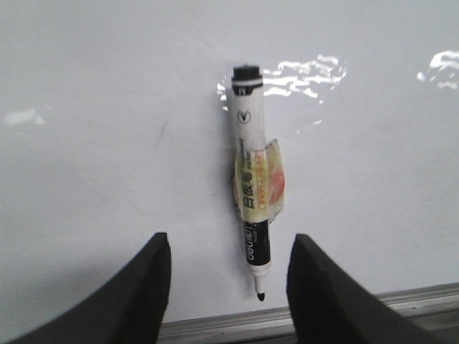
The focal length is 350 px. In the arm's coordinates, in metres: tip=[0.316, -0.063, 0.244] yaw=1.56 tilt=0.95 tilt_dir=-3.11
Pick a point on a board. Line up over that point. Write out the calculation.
Board: pixel (107, 144)
Going straight down, the gripper lands at: (231, 326)
Error right in the picture ≈ -0.069 m
Error up in the picture ≈ 0.077 m
Picture right, in the arm's axes = (cos(yaw), sin(yaw)) = (cos(1.56), sin(1.56)) = (0.011, 1.000)
Picture up, in the arm's axes = (-sin(yaw), cos(yaw)) = (-1.000, 0.011)
Move = error right × picture right + error up × picture up = -0.069 × (0.011, 1.000) + 0.077 × (-1.000, 0.011) = (-0.078, -0.068) m
Target = tip + move = (0.316, -0.063) + (-0.078, -0.068) = (0.238, -0.131) m
Distance to move = √((-0.078)² + (-0.068)²) = 0.103 m
Lined up before the move (within 0.02 m)? 0.103 ≥ 0.02, so no
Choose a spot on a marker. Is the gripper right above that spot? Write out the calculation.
Marker: pixel (251, 172)
Going straight down, the gripper lands at: (231, 326)
Error right in the picture ≈ 0.010 m
Error up in the picture ≈ 0.057 m
Picture right, in the arm's axes = (cos(yaw), sin(yaw)) = (cos(1.56), sin(1.56)) = (0.011, 1.000)
Picture up, in the arm's axes = (-sin(yaw), cos(yaw)) = (-1.000, 0.011)
Move = error right × picture right + error up × picture up = 0.010 × (0.011, 1.000) + 0.057 × (-1.000, 0.011) = (-0.057, 0.011) m
Target = tip + move = (0.316, -0.063) + (-0.057, 0.011) = (0.259, -0.052) m
Distance to move = √((-0.057)² + 0.011²) = 0.058 m
Lined up (within 0.02 m)? 0.058 ≥ 0.02, so no
